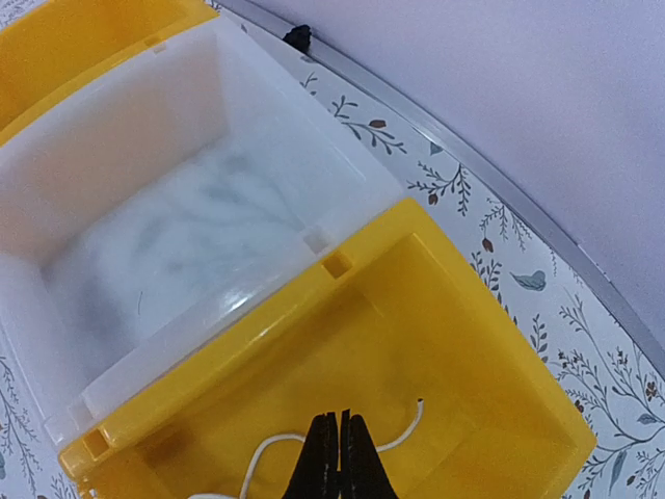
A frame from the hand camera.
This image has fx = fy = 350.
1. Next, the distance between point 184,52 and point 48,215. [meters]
0.105m.
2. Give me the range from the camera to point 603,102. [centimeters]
14.7cm.
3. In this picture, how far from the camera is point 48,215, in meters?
0.138m.
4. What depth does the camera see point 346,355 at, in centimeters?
16.6cm.
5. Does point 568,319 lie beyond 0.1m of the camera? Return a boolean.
True
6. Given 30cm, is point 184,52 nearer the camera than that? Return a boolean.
True
